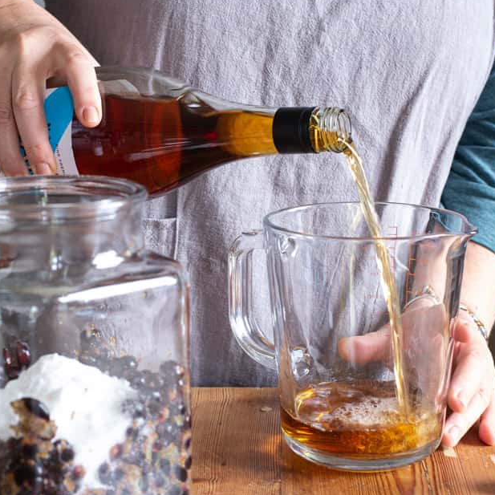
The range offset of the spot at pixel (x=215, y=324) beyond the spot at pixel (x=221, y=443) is 24 cm.
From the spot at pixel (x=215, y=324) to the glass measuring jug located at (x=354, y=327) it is 31 cm.
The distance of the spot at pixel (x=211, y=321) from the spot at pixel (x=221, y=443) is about 24 cm.
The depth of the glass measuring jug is 77 cm.
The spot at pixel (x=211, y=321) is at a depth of 106 cm.
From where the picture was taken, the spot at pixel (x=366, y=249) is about 74 cm away.
